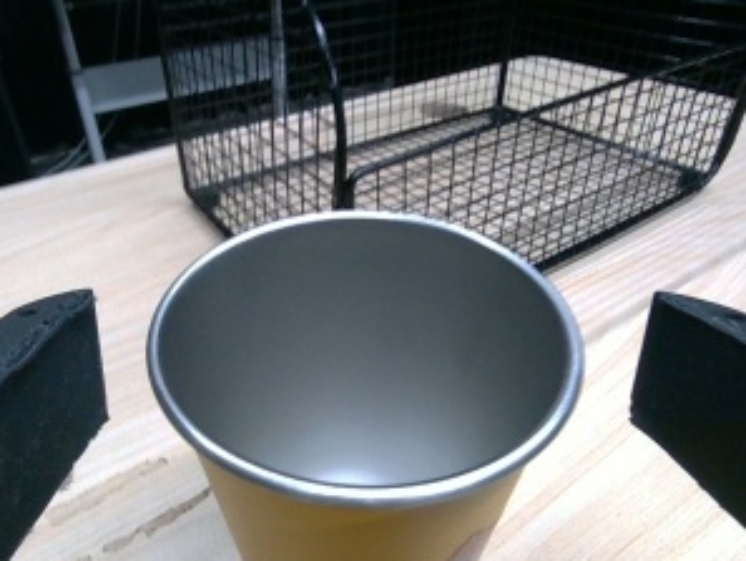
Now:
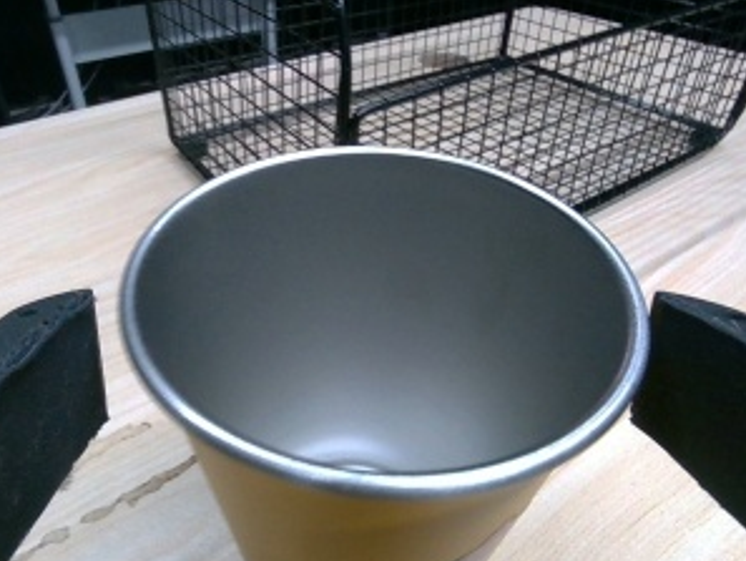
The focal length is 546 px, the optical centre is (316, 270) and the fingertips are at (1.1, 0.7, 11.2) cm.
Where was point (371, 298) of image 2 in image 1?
[363, 344]
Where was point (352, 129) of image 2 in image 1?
[350, 188]
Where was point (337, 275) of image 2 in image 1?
[333, 324]
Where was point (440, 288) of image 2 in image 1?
[423, 335]
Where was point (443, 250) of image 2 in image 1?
[424, 301]
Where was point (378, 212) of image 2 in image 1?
[367, 269]
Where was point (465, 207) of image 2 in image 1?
[442, 264]
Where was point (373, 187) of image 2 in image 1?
[362, 247]
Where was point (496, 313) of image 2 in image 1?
[467, 355]
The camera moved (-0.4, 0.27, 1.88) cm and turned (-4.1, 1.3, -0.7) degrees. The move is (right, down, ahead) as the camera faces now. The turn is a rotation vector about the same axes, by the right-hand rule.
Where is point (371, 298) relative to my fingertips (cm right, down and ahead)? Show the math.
Same point in image 1: (363, 344)
Lens distortion: small
Without the rotation = (363, 344) rotated by (4.1, -1.3, 0.7) degrees = (350, 305)
Parallax in x = 350 - 371 = -21 px
Pixels from centre = 350 - 316 = 34 px
Depth = (focal length × move right - pixels from centre × move ahead) / parallax = (546 × (-0.4) - 34 × 1.88) / (-21) = (-218.4 - 63.92) / (-21) = -282.32 / (-21) = 13.4 cm
Right of the camera = (x - centre x) × depth / focal length = (371 - 316) × 13.4 / 546 = 1.3 cm
Down from the camera = (y - centre y) × depth / focal length = (298 - 270) × 13.4 / 546 = 0.7 cm
From the fingertips = (right, down, depth) - fingertips = (1.3, 0.7, 13.4) - (1.1, 0.7, 11.2) = (0.2, 0.0, 2.2) cm
Would the fingertips close on that exact spot? no
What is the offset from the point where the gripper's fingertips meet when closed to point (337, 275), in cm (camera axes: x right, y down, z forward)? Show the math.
Same point in image 1: (333, 324)
Lens distortion: small
Without the rotation = (333, 324) rotated by (4.1, -1.3, 0.7) degrees = (320, 285)
Parallax in x = 320 - 337 = -17 px
Pixels from centre = 320 - 316 = 4 px
Depth = (focal length × move right - pixels from centre × move ahead) / parallax = (546 × (-0.4) - 4 × 1.88) / (-17) = (-218.4 - 7.52) / (-17) = -225.92 / (-17) = 13.3 cm
Right of the camera = (x - centre x) × depth / focal length = (337 - 316) × 13.3 / 546 = 0.5 cm
Down from the camera = (y - centre y) × depth / focal length = (275 - 270) × 13.3 / 546 = 0.1 cm
From the fingertips = (right, down, depth) - fingertips = (0.5, 0.1, 13.3) - (1.1, 0.7, 11.2) = (-0.6, -0.6, 2.1) cm
Would the fingertips close on that exact spot? no
